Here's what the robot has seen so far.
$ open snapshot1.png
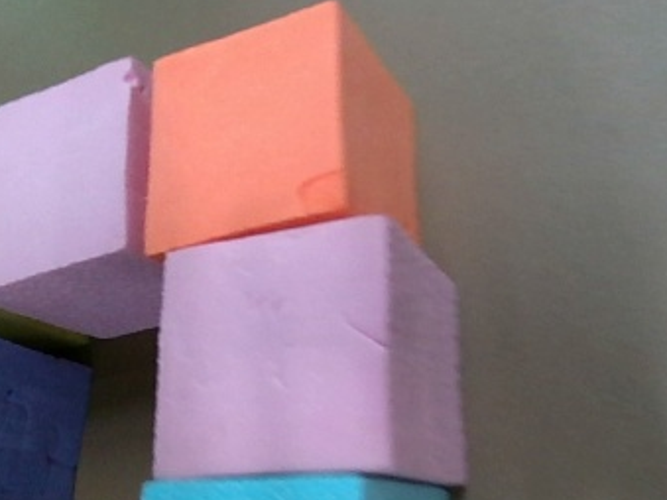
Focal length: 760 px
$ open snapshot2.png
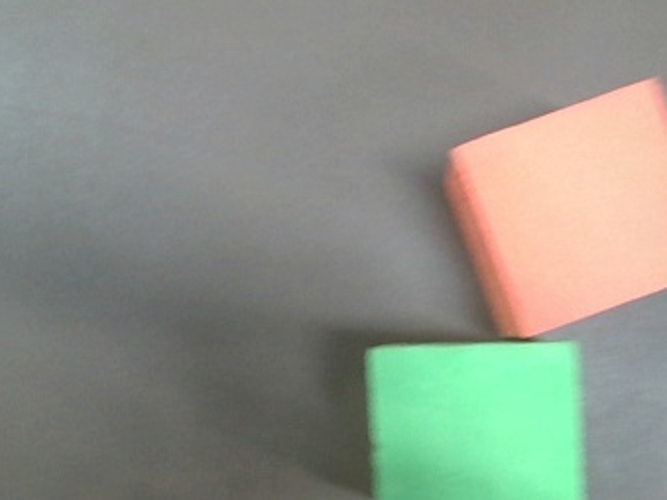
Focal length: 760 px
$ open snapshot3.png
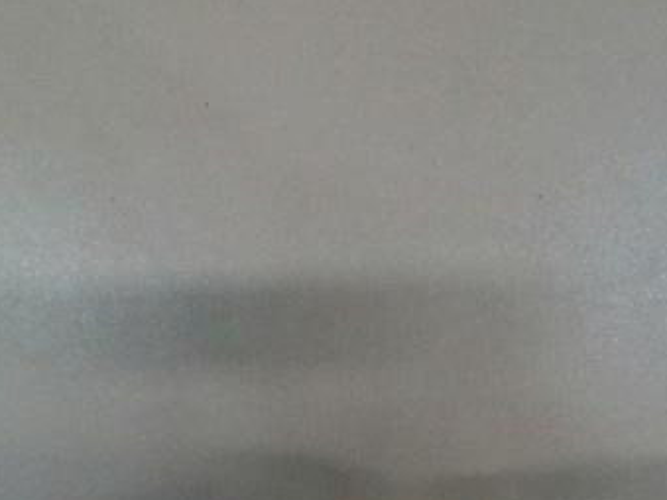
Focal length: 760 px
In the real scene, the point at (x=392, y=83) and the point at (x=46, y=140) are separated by 12.7 cm, point to point.
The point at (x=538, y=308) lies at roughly 24.5 cm from the camera.
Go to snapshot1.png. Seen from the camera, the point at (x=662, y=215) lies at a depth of 21.1 cm.
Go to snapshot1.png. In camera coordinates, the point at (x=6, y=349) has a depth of 24.0 cm.
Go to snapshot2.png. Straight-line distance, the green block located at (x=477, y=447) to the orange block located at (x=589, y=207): 7.5 cm.
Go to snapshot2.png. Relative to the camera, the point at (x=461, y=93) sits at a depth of 28.0 cm.
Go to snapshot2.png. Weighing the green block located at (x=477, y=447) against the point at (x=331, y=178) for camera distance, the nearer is the green block located at (x=477, y=447).
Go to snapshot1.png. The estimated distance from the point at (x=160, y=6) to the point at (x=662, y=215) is 22.3 cm.
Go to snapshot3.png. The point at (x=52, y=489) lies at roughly 27.9 cm from the camera.
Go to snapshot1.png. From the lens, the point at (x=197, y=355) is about 18.8 cm away.
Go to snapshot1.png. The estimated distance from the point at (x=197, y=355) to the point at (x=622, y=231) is 12.3 cm.
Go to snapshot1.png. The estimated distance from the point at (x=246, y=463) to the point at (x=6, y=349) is 10.6 cm.
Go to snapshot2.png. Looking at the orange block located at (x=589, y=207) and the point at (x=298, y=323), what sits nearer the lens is the orange block located at (x=589, y=207).
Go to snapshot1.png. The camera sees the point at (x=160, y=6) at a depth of 33.1 cm.
